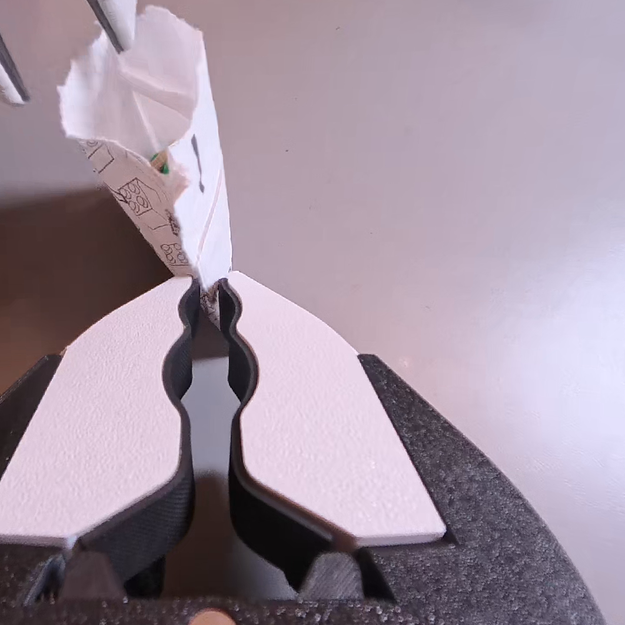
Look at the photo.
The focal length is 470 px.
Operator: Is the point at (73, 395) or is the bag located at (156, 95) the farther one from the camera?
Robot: The bag located at (156, 95).
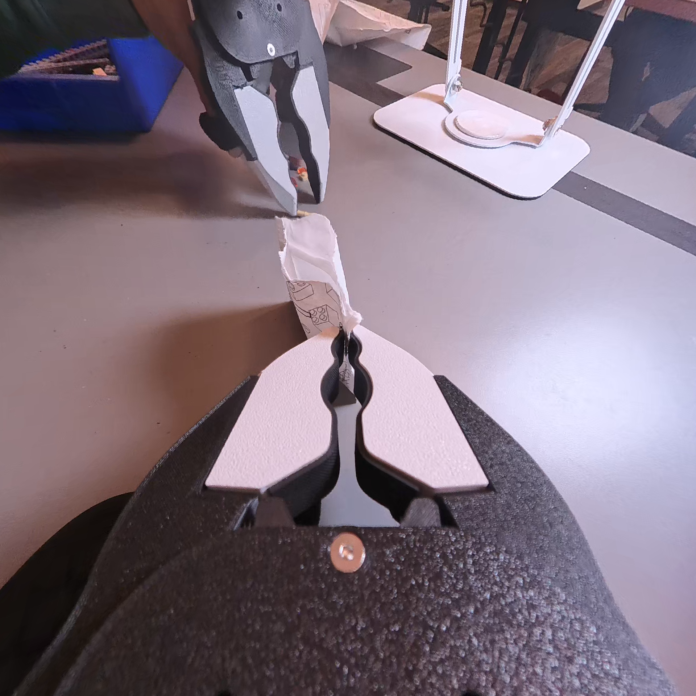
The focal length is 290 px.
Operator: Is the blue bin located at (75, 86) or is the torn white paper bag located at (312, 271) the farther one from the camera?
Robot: The blue bin.
